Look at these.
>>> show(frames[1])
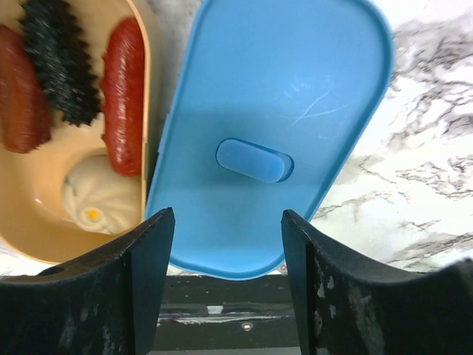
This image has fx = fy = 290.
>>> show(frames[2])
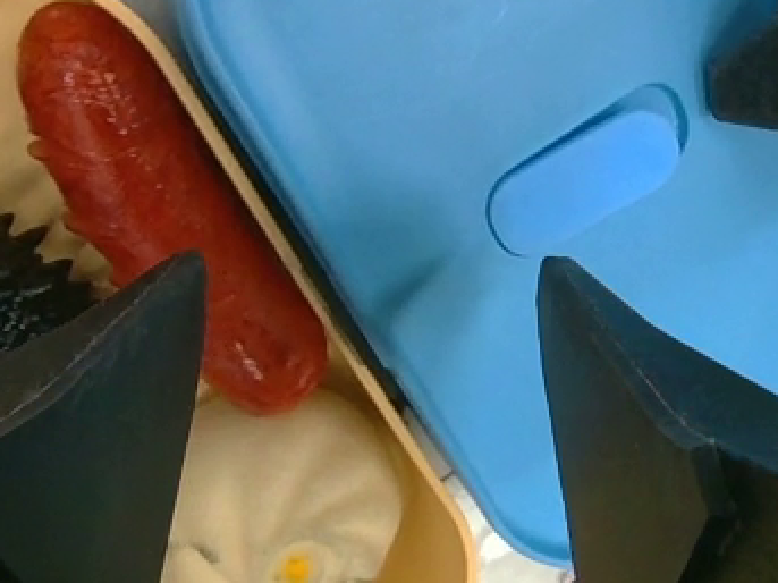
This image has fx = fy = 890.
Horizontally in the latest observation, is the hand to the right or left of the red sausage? right
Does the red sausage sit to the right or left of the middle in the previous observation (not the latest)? left
